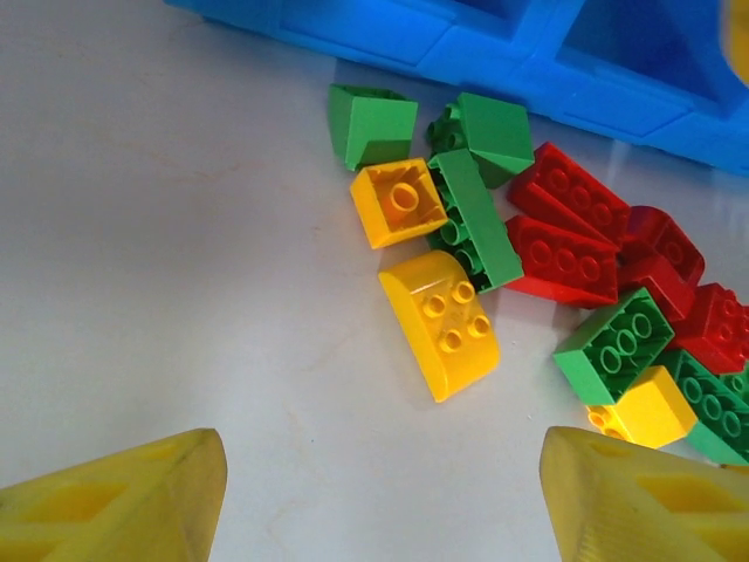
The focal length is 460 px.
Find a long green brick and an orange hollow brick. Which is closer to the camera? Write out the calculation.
Long green brick: pixel (625, 334), depth ≈ 23.6 cm
Orange hollow brick: pixel (396, 199), depth ≈ 20.1 cm
Depths: 20.1 < 23.6
Closer: orange hollow brick
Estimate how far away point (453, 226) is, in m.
0.22
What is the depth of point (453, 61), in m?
0.21
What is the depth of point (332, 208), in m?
0.21
